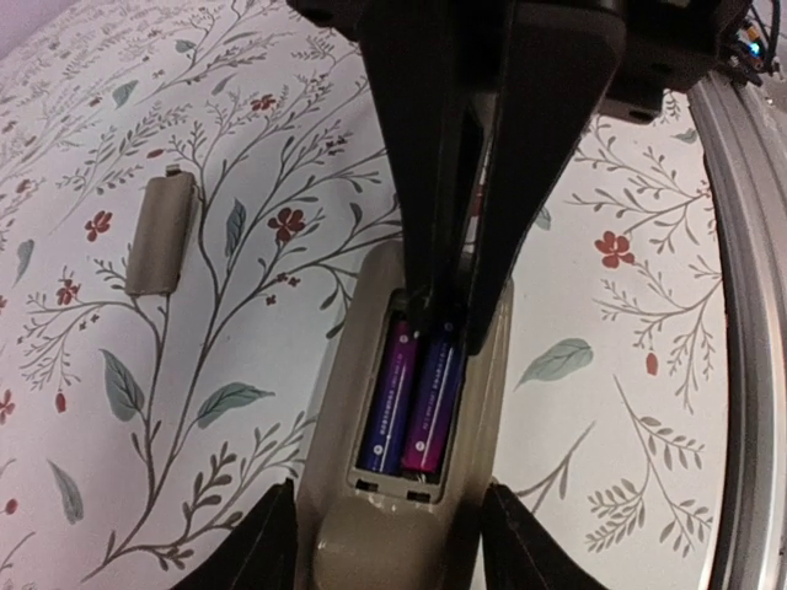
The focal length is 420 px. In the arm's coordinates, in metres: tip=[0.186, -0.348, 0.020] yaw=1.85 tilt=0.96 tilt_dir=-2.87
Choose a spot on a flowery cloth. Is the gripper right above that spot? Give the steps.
Flowery cloth: at (154, 412)
Spot straight below the gripper: (391, 501)
Gap right in the picture ≈ -0.080 m
Gap up in the picture ≈ 0.024 m
Picture right, in the arm's axes = (cos(yaw), sin(yaw)) = (cos(1.85), sin(1.85)) = (-0.276, 0.961)
Picture up, in the arm's axes = (-sin(yaw), cos(yaw)) = (-0.961, -0.276)
Move = gap right × picture right + gap up × picture up = -0.080 × (-0.276, 0.961) + 0.024 × (-0.961, -0.276) = (-0.001, -0.084) m
Target = tip + move = (0.186, -0.348) + (-0.001, -0.084) = (0.185, -0.432) m
Distance to move = √((-0.001)² + (-0.084)²) = 0.084 m
Lined up (within 0.02 m)? 0.084 ≥ 0.02, so no
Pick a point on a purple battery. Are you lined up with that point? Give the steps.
Purple battery: at (386, 424)
Spot straight below the gripper: (391, 501)
Gap right in the picture ≈ -0.001 m
Gap up in the picture ≈ 0.020 m
Picture right, in the arm's axes = (cos(yaw), sin(yaw)) = (cos(1.85), sin(1.85)) = (-0.276, 0.961)
Picture up, in the arm's axes = (-sin(yaw), cos(yaw)) = (-0.961, -0.276)
Move = gap right × picture right + gap up × picture up = -0.001 × (-0.276, 0.961) + 0.020 × (-0.961, -0.276) = (-0.019, -0.006) m
Target = tip + move = (0.186, -0.348) + (-0.019, -0.006) = (0.167, -0.354) m
Distance to move = √((-0.019)² + (-0.006)²) = 0.01992 m
Lined up (within 0.02 m)? 0.01992 < 0.02, so yes
